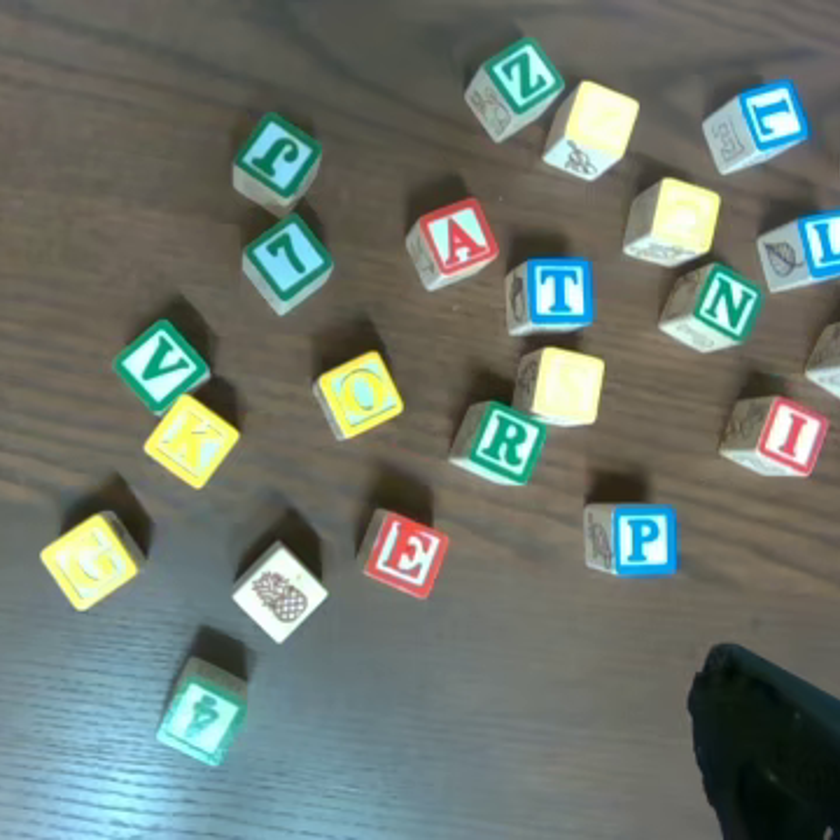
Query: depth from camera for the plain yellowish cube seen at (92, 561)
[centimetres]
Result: 31.4
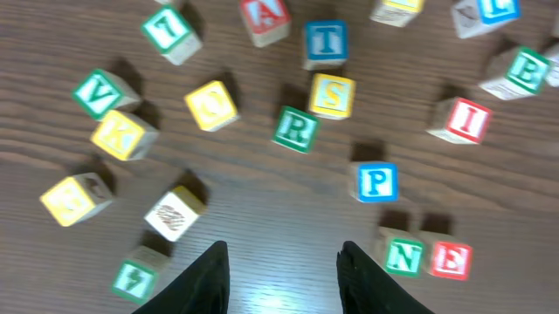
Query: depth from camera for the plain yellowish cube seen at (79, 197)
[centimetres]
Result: 21.9
